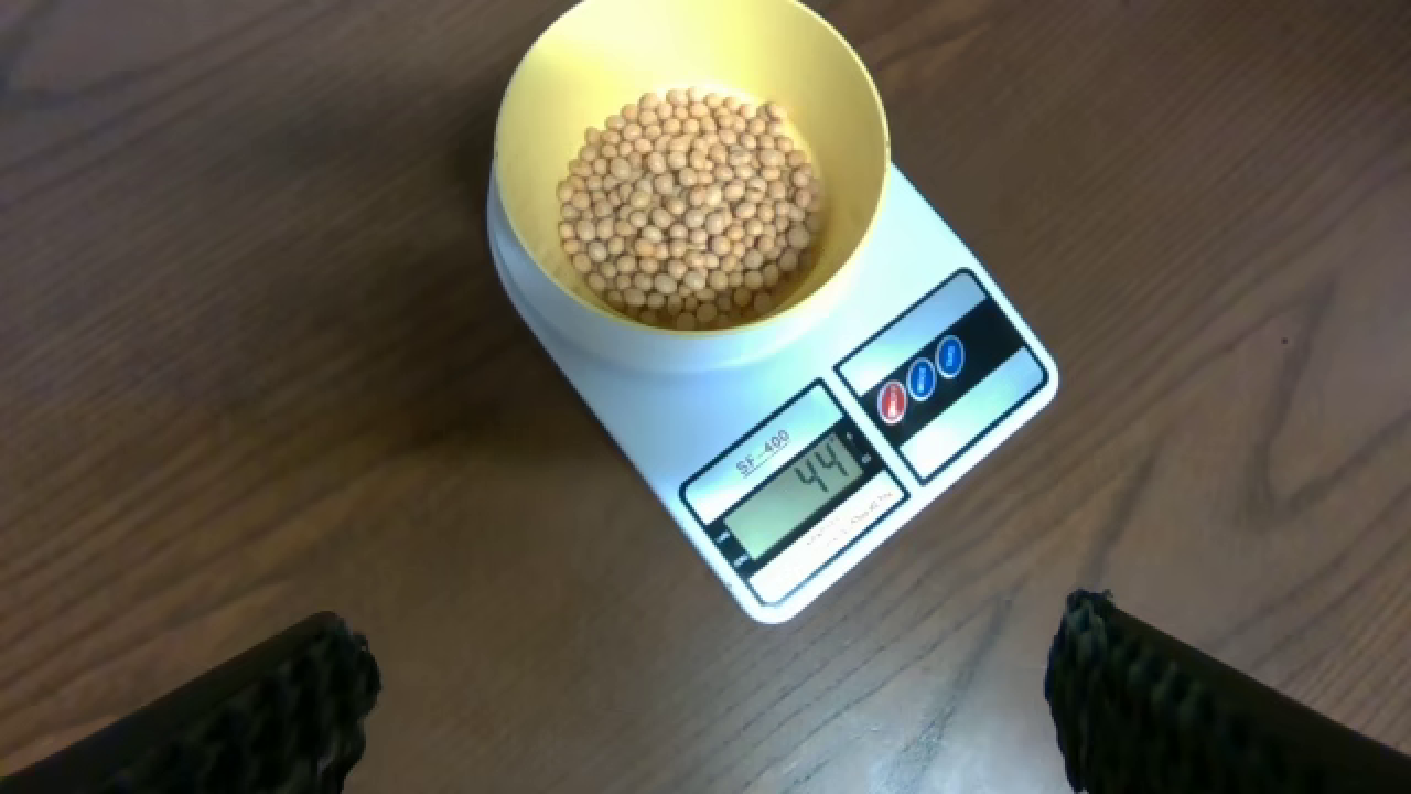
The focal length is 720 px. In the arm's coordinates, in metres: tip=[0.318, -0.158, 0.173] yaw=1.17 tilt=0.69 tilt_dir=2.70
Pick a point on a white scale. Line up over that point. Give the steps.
White scale: pixel (834, 431)
Where the gripper would land: (694, 598)
Error right in the image ≈ 0.050 m
Error up in the image ≈ 0.060 m
Image right, in the arm's axes = (cos(yaw), sin(yaw)) = (cos(1.17), sin(1.17)) = (0.390, 0.921)
Image up, in the arm's axes = (-sin(yaw), cos(yaw)) = (-0.921, 0.390)
Move = error right × image right + error up × image up = 0.050 × (0.390, 0.921) + 0.060 × (-0.921, 0.390) = (-0.036, 0.069) m
Goal = tip + move = (0.318, -0.158) + (-0.036, 0.069) = (0.282, -0.089) m
Distance to move = √((-0.036)² + 0.069²) = 0.078 m
Lined up already (within 0.02 m)? 0.078 ≥ 0.02, so no
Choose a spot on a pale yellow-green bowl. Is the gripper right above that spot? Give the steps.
Pale yellow-green bowl: pixel (625, 47)
Where the gripper would land: (694, 598)
Error right in the image ≈ -0.027 m
Error up in the image ≈ 0.182 m
Image right, in the arm's axes = (cos(yaw), sin(yaw)) = (cos(1.17), sin(1.17)) = (0.390, 0.921)
Image up, in the arm's axes = (-sin(yaw), cos(yaw)) = (-0.921, 0.390)
Move = error right × image right + error up × image up = -0.027 × (0.390, 0.921) + 0.182 × (-0.921, 0.390) = (-0.178, 0.046) m
Goal = tip + move = (0.318, -0.158) + (-0.178, 0.046) = (0.140, -0.112) m
Distance to move = √((-0.178)² + 0.046²) = 0.184 m
Lined up (within 0.02 m)? 0.184 ≥ 0.02, so no
